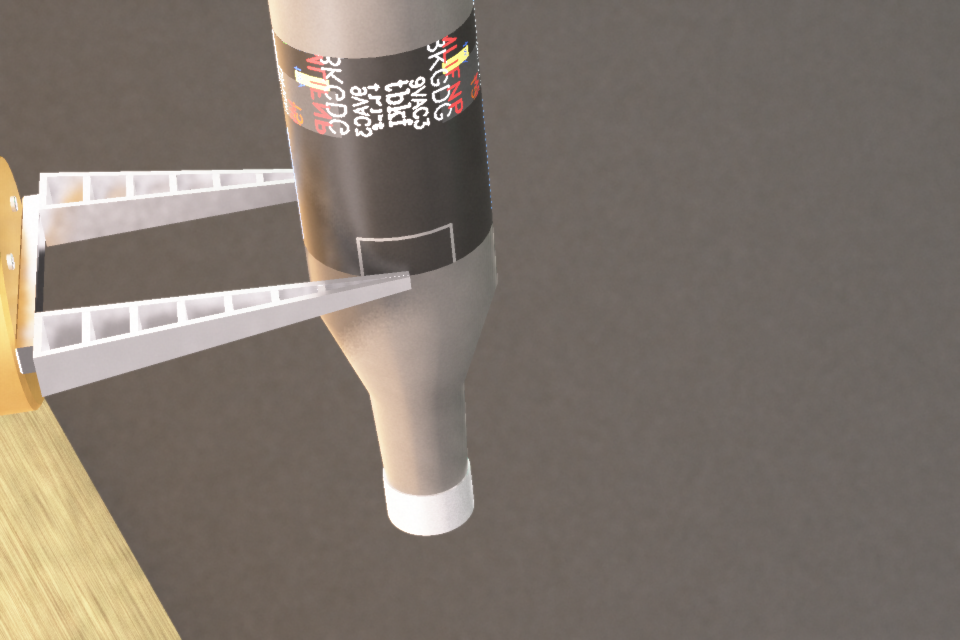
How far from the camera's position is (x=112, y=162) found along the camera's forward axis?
1.81 metres

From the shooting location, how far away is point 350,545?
1.73 m

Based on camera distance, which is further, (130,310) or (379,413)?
(379,413)

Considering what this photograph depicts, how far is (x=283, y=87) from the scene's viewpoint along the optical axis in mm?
631

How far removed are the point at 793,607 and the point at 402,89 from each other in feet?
3.83

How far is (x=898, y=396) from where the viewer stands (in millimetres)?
1739

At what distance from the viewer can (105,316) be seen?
25.03 inches

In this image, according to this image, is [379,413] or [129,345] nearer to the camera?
[129,345]

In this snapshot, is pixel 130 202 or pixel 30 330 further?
pixel 130 202

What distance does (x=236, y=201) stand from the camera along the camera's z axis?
0.69 m

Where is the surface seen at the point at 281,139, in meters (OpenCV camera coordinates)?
(-0.169, -0.153, 1.810)

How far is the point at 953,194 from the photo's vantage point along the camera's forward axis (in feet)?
5.82

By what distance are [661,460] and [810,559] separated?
0.471 feet

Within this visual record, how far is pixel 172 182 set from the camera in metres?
0.69

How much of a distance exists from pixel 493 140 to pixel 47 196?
3.685ft

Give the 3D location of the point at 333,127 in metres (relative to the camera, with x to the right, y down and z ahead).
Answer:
(-0.043, -0.056, 0.620)

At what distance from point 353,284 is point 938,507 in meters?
1.16

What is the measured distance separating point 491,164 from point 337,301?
116.6 centimetres

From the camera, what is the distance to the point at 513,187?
1.79 metres

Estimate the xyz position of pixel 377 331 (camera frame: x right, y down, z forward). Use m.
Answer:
(-0.032, 0.004, 0.659)

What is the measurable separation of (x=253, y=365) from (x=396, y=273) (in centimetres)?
113.7
